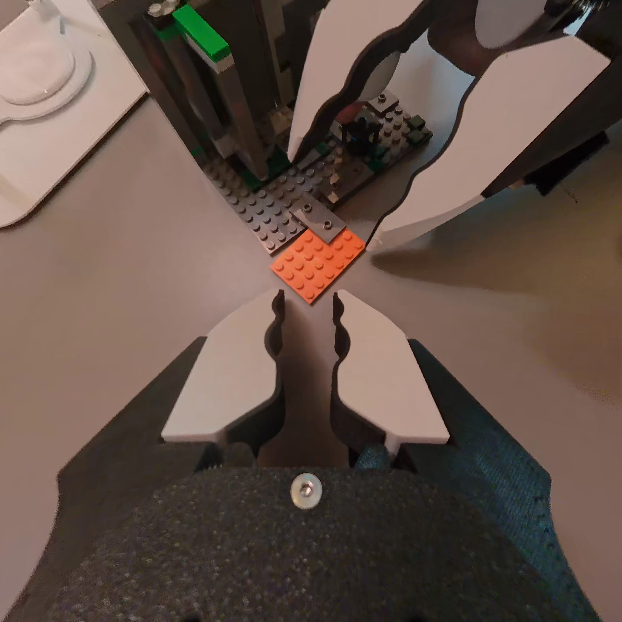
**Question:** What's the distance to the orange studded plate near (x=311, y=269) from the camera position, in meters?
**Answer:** around 0.151 meters

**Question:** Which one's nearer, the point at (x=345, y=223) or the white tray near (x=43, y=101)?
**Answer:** the point at (x=345, y=223)

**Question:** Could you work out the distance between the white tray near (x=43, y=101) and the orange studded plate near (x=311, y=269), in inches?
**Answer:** around 9.5 inches

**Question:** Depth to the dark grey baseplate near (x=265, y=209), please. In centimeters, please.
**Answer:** around 16.3 centimeters

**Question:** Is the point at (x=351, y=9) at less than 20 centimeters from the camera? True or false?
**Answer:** true

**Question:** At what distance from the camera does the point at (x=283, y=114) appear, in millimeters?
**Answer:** around 175 millimeters

